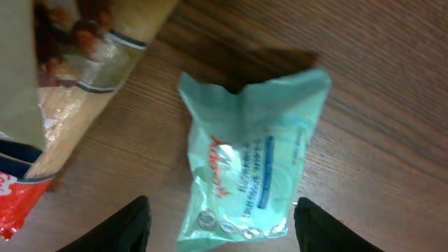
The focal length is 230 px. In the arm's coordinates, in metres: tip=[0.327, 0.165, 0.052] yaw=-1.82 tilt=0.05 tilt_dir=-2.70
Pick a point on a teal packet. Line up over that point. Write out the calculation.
Teal packet: at (253, 129)
Where the gripper would land: (220, 175)
Offset right in the image ≈ 0.016 m
Offset up in the image ≈ 0.021 m
Image right, in the arm's axes = (cos(yaw), sin(yaw)) = (cos(-1.82), sin(-1.82)) = (-0.247, -0.969)
Image up, in the arm's axes = (-sin(yaw), cos(yaw)) = (0.969, -0.247)
Move = offset right · image right + offset up · image up = 0.016 · (-0.247, -0.969) + 0.021 · (0.969, -0.247) = (0.016, -0.021) m
New position = tip + move = (0.327, 0.165) + (0.016, -0.021) = (0.343, 0.144) m
Distance to move = √(0.016² + (-0.021)²) = 0.026 m
Lined up already (within 0.02 m)? 0.026 ≥ 0.02, so no
